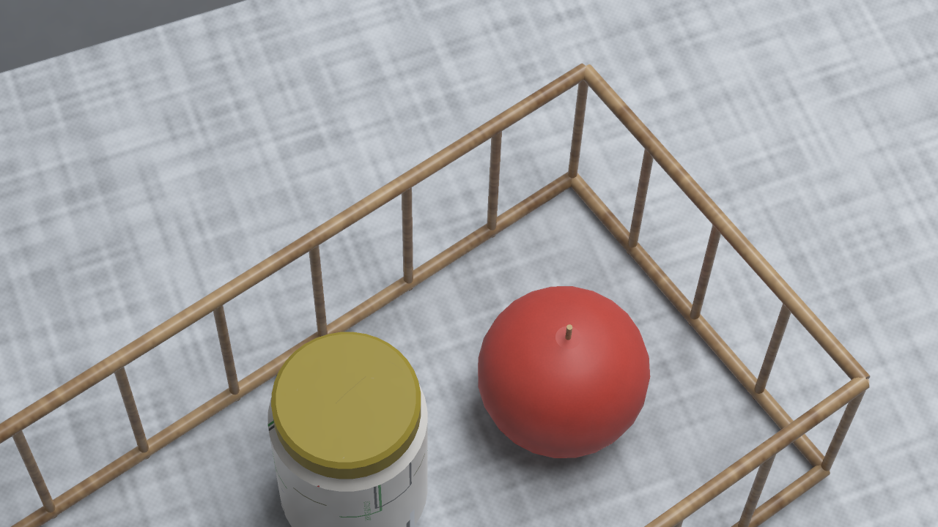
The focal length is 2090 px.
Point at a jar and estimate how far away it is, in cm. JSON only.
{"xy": [349, 435], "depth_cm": 84.0}
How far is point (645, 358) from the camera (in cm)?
91.9
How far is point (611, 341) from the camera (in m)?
0.90
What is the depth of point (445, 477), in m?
0.94
